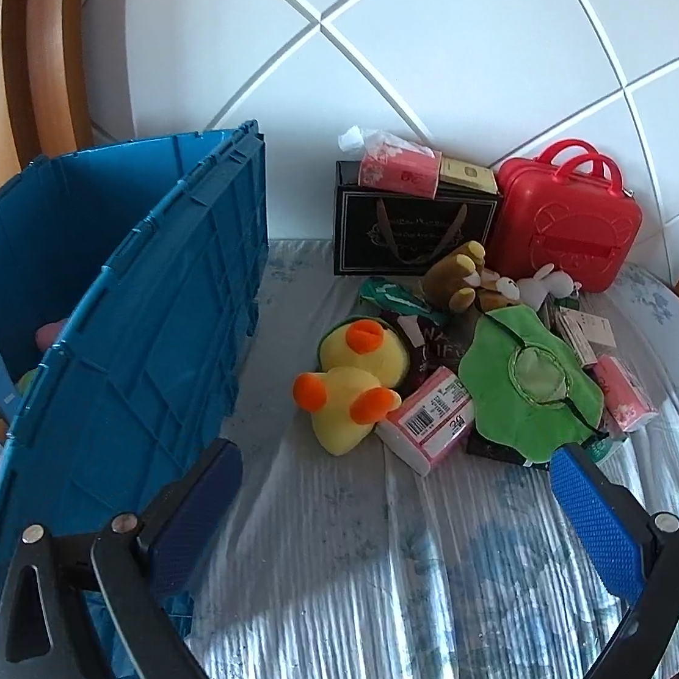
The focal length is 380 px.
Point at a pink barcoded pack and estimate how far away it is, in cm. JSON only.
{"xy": [432, 421], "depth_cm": 41.8}
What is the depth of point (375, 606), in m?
0.31
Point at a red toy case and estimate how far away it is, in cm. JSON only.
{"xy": [569, 228], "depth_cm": 59.8}
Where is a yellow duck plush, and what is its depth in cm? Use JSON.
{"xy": [355, 387], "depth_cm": 41.6}
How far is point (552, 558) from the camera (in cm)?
35.3
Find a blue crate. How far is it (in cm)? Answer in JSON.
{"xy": [138, 314], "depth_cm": 19.0}
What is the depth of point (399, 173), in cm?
51.3
